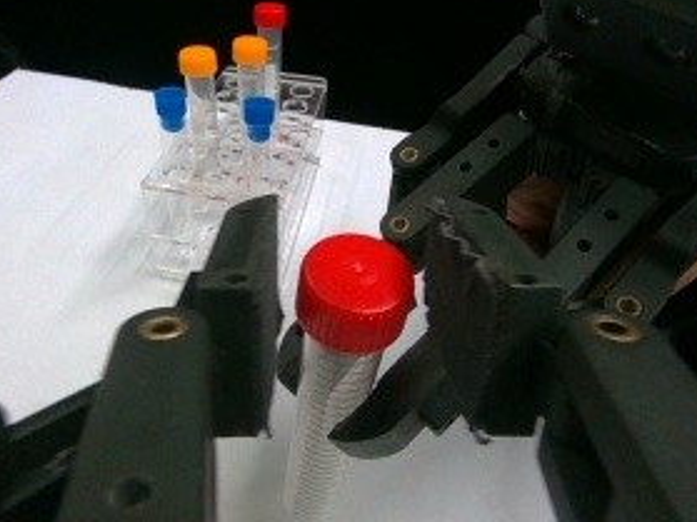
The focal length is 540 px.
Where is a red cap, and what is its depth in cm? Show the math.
Pixel: (358, 275)
Edge pixels: (355, 236), (355, 353)
Size in pixels = 353 - 236 = 117 px
Real size ≈ 2.2 cm
Distance from the camera = focal length × real size / size in pixels = 540 × 2.2 / 117 = 10.2 cm
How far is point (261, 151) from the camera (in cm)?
29.7
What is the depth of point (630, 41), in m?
0.12
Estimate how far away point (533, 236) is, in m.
0.18
